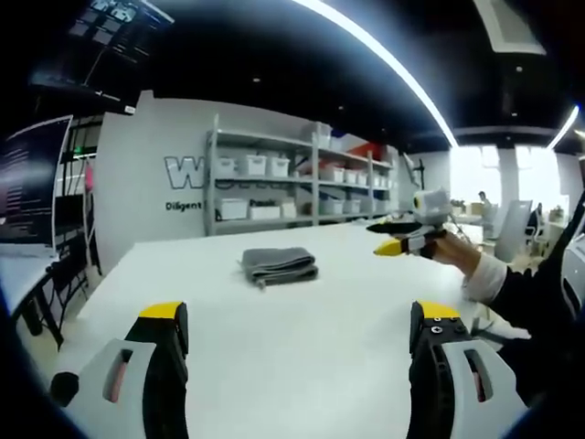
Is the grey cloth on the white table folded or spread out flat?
The grey cloth is folded up.

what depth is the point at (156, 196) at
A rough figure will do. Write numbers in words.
Two hundred eleven centimetres.

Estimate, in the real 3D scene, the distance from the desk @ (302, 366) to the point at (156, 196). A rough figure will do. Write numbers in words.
Two hundred seventy-three centimetres.

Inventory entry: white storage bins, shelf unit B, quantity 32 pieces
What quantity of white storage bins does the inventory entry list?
32 pieces

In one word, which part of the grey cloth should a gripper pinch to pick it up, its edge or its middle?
Edge

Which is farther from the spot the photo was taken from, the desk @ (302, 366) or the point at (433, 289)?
The point at (433, 289).

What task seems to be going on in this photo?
Someone seems to be using grippers to fold or handle a grey cloth on a white table.

